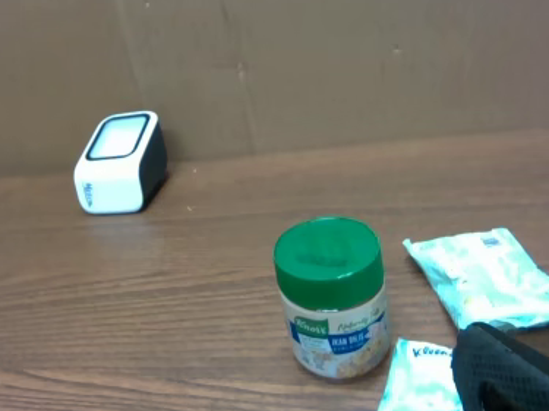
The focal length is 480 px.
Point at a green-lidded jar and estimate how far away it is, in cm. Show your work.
Location: (327, 252)
Edges: (321, 217), (344, 377)
Apparent span = sqrt((344 - 321)**2 + (377 - 217)**2) = 162 px
Real span ~ 10.1 cm
Distance from the camera = focal length * real span / apparent span = 480 * 10.1 / 162 = 29.9 cm
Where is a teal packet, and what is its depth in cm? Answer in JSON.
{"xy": [492, 287], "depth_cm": 30.8}
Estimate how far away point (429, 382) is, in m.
0.26
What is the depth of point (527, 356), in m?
0.07
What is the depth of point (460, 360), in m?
0.09
